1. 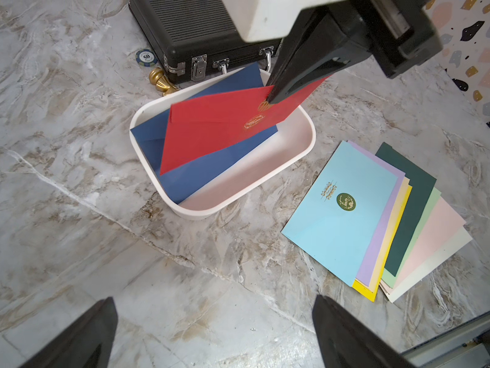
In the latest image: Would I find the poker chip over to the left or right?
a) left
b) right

a) left

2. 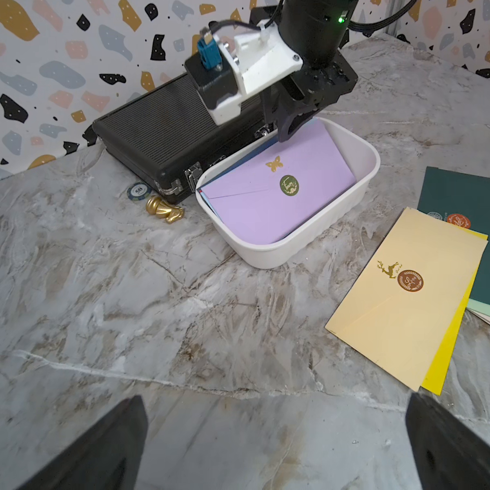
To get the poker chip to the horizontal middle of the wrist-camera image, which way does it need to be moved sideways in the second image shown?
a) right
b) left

a) right

